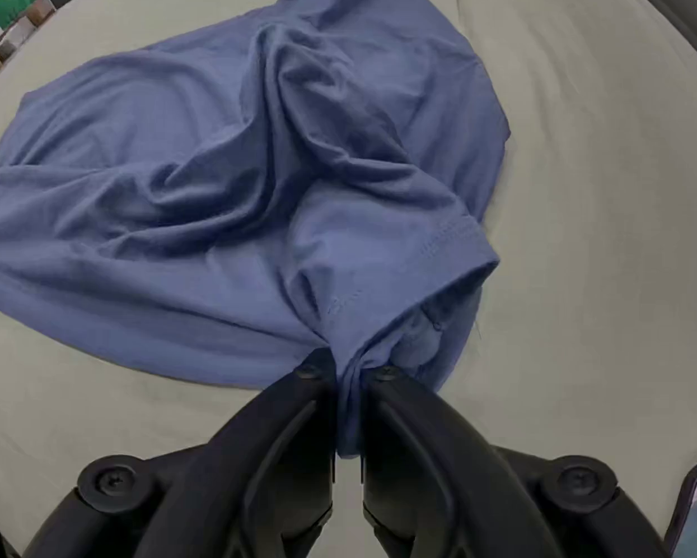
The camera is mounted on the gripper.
Q: how far is it the spot at pixel x=508, y=5 to the spot at pixel x=489, y=23
Use cm. Return JSON.
A: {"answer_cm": 5.9}
Q: Camera distance of the spot at pixel x=508, y=5, in cm? Return JSON.
A: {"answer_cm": 20.6}
Q: Depth comparison between the spot at pixel x=553, y=49 and the spot at pixel x=576, y=326: which is farther? Return JSON.
A: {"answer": "spot at pixel x=553, y=49"}
Q: Say how much deeper the spot at pixel x=489, y=23 sits than the spot at pixel x=544, y=329. Use cm. Return JSON.
A: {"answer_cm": 6.4}
Q: Could you tell me how far apart the spot at pixel x=562, y=106 and the spot at pixel x=602, y=135 really are, in cm? Return JSON.
A: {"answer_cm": 3.4}
Q: Determine the distance from the spot at pixel x=576, y=326 to the spot at pixel x=553, y=49. Use cm. Return JSON.
A: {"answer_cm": 22.6}
Q: For this image, is the spot at pixel x=562, y=106 less than 40 cm away from the camera? Return JSON.
A: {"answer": true}
